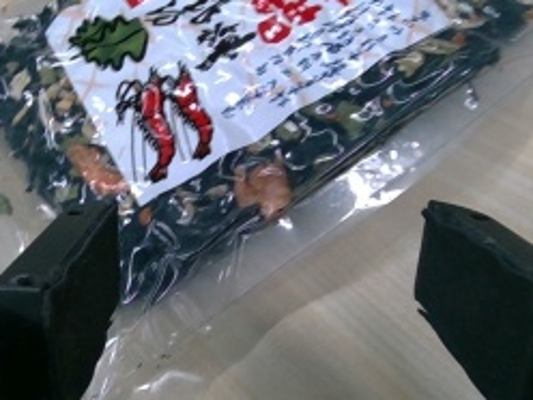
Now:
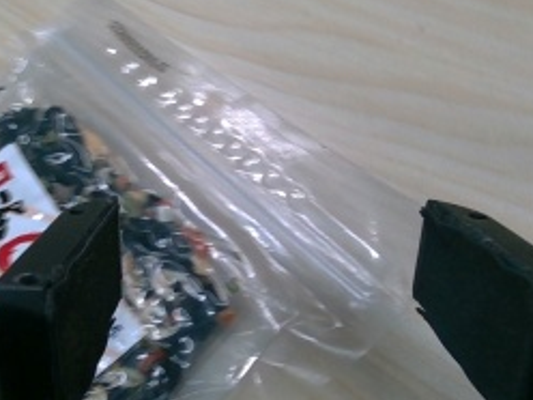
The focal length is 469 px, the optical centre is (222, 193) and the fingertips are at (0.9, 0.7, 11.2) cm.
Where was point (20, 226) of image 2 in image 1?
out of view
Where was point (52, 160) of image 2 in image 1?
out of view
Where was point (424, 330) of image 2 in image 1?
out of view
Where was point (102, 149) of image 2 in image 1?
out of view
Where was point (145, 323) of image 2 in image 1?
[450, 18]
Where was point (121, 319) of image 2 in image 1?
[428, 10]
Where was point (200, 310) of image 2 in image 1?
[508, 7]
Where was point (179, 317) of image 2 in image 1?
[486, 12]
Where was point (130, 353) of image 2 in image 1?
[440, 33]
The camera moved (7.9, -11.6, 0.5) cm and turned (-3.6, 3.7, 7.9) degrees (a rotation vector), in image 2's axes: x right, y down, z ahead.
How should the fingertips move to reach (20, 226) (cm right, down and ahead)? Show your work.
Match in image 1: out of view, so can't triangulate
Depth ≈ 15.9 cm
Right of the camera = (x − centre x) × depth / focal length = (20 − 222) × 15.9 / 469 = -6.8 cm
Down from the camera = (y − centre y) × depth / focal length = (226 − 193) × 15.9 / 469 = 1.1 cm
From the fingertips = (right, down, depth) − fingertips = (-6.8, 1.1, 15.9) − (0.9, 0.7, 11.2) = (-7.7, 0.4, 4.7) cm
Between the fingers? no
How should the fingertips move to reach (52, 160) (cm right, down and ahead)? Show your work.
Match in image 1: out of view, so can't triangulate
Depth ≈ 17.5 cm
Right of the camera = (x − centre x) × depth / focal length = (52 − 222) × 17.5 / 469 = -6.3 cm
Down from the camera = (y − centre y) × depth / focal length = (160 − 193) × 17.5 / 469 = -1.2 cm
From the fingertips = (right, down, depth) − fingertips = (-6.3, -1.2, 17.5) − (0.9, 0.7, 11.2) = (-7.2, -1.9, 6.3) cm
Between the fingers? no
